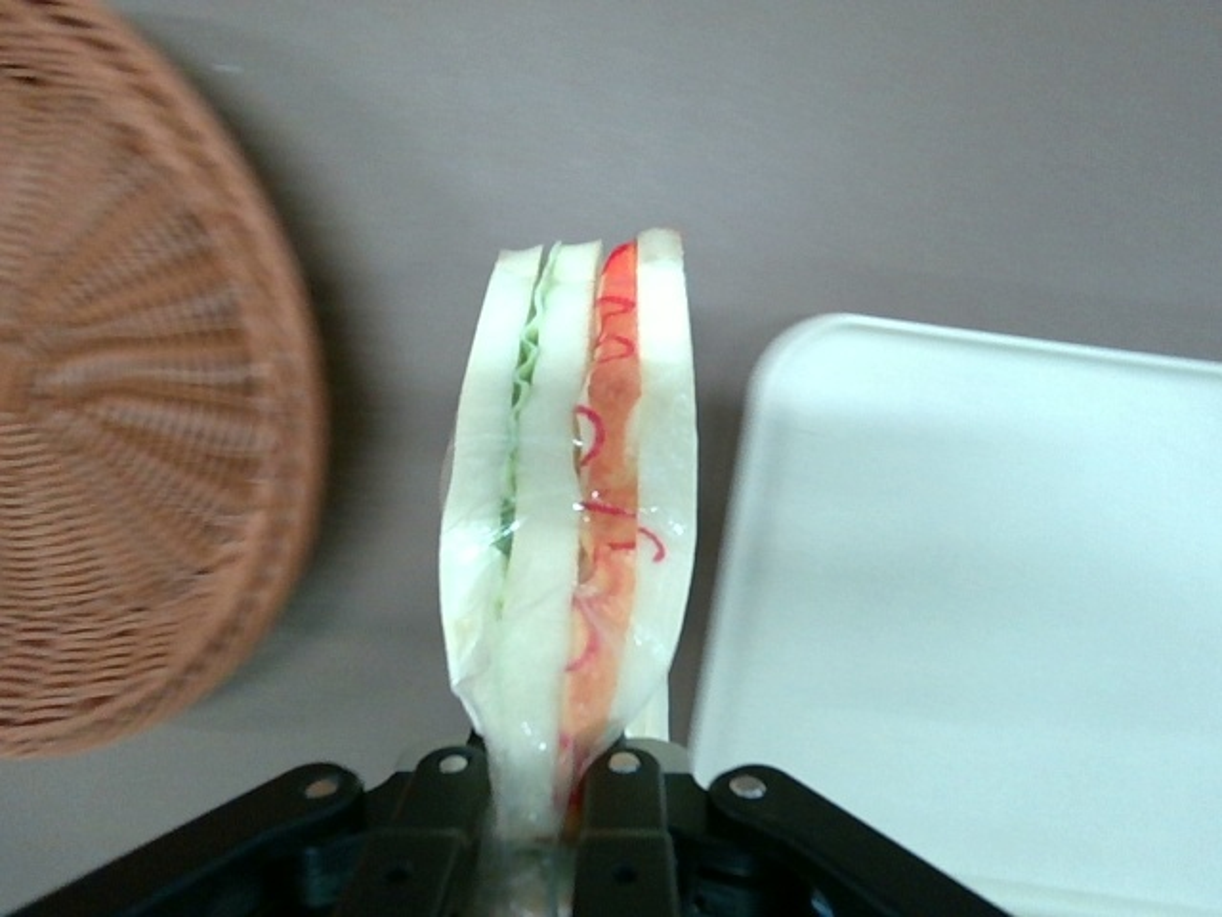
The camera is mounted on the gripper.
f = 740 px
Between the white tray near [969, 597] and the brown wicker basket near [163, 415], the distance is 33.9 centimetres.
